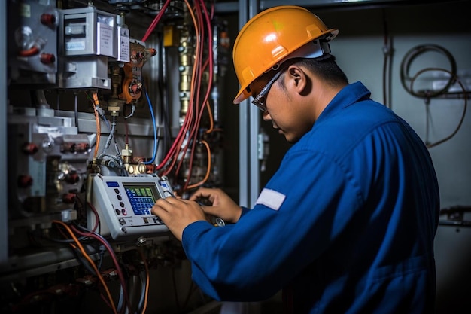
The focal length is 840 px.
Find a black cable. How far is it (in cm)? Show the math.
Position in the image: (409, 78)
Endpoints: (400, 78), (454, 60)
Apparent size = sqrt((454 - 400)^2 + (78 - 60)^2) = 57 px
Physical size: about 19.7 cm
Depth = focal length * physical size / apparent size = 840 * 19.7 / 57 = 290.3 cm
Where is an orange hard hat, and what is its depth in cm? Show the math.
Position in the image: (277, 42)
Endpoints: (234, 66), (320, 19)
Apparent size = sqrt((320 - 234)^2 + (66 - 19)^2) = 98 px
Physical size: about 22.5 cm
Depth = focal length * physical size / apparent size = 840 * 22.5 / 98 = 192.9 cm
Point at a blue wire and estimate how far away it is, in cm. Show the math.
Position in the image: (154, 130)
Endpoints: (144, 88), (153, 162)
Apparent size = sqrt((153 - 144)^2 + (162 - 88)^2) = 75 px
Physical size: about 19.7 cm
Depth = focal length * physical size / apparent size = 840 * 19.7 / 75 = 220.6 cm
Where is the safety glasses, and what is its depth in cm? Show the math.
Position in the image: (265, 91)
Endpoints: (256, 107), (284, 66)
Apparent size = sqrt((284 - 256)^2 + (107 - 66)^2) = 50 px
Physical size: about 11.3 cm
Depth = focal length * physical size / apparent size = 840 * 11.3 / 50 = 189.8 cm
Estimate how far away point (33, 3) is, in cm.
180.5
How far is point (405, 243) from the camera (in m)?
1.738
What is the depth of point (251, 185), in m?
2.505
